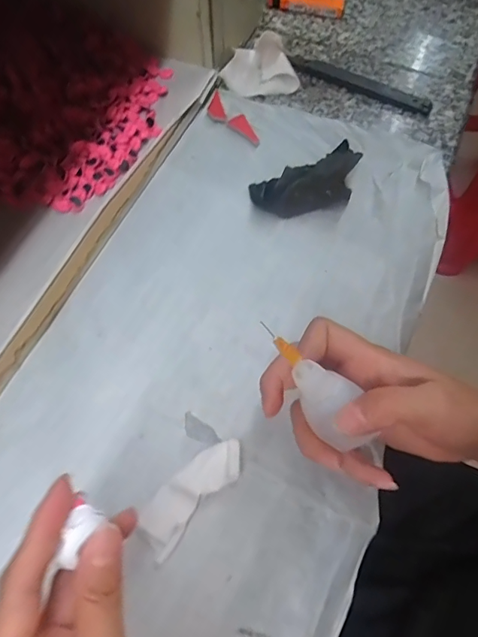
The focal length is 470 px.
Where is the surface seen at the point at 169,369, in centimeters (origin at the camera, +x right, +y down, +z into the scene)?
(-4.7, 3.4, 31.6)

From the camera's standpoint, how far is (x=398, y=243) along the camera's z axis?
14.21 inches

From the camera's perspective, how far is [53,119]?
0.367 meters

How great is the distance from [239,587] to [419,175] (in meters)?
0.324

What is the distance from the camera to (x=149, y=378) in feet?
1.027

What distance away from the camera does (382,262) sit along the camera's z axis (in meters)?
0.354

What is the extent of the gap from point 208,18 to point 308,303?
0.248 meters

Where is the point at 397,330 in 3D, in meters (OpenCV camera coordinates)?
(0.112, 0.009, 0.334)

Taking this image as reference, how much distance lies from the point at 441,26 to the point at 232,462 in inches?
19.26

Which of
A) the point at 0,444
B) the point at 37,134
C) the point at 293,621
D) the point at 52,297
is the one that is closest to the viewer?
the point at 293,621

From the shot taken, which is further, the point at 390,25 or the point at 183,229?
the point at 390,25

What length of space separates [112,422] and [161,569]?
0.091 m

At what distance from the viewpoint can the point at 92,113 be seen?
0.370m

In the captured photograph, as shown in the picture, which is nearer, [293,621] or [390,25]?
[293,621]

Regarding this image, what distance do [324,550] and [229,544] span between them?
0.055 m

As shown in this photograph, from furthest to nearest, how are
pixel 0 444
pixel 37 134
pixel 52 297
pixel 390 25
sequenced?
1. pixel 390 25
2. pixel 37 134
3. pixel 52 297
4. pixel 0 444

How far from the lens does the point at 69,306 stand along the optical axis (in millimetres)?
332

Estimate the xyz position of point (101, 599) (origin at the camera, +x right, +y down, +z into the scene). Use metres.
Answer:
(-0.052, 0.107, 0.179)

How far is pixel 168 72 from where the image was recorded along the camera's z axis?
41.4 centimetres

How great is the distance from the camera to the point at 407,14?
0.491 metres

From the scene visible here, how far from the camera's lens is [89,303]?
0.335 m

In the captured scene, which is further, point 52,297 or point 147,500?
point 52,297

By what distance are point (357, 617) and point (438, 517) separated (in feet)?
0.355
